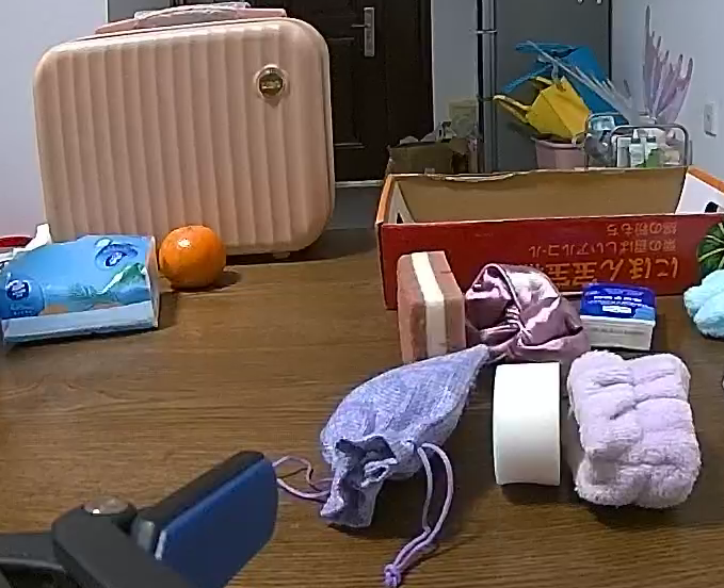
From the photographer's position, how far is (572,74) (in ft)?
9.12

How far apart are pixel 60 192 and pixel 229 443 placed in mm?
449

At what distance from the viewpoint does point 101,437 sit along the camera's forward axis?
47.0 cm

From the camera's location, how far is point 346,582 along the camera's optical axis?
32.7 centimetres

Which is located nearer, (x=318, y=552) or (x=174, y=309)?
(x=318, y=552)

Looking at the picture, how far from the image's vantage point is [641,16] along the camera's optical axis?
8.724ft

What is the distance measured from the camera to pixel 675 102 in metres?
2.36

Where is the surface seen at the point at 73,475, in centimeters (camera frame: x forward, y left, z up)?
(42.9, 16.9, -10.2)

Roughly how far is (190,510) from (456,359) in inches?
12.38

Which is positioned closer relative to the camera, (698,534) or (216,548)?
(216,548)

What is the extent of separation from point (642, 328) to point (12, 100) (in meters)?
2.99

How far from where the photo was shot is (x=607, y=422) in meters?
0.34

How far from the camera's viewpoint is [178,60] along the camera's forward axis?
743 mm

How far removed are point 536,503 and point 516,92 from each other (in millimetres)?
2895

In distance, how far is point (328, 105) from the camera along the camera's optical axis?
2.592ft

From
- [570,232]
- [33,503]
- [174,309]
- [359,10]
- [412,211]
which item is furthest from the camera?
[359,10]

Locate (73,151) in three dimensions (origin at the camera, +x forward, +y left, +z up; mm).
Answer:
(773, 301, 140)

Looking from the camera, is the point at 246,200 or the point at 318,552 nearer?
the point at 318,552

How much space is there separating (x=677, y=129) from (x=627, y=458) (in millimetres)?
2220

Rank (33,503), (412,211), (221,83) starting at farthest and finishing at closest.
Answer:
(412,211) > (221,83) > (33,503)

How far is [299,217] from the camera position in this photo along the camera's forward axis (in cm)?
79.0

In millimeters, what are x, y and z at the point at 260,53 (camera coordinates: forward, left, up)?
(740, 103, 227)

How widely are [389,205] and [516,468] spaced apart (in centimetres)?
39.6
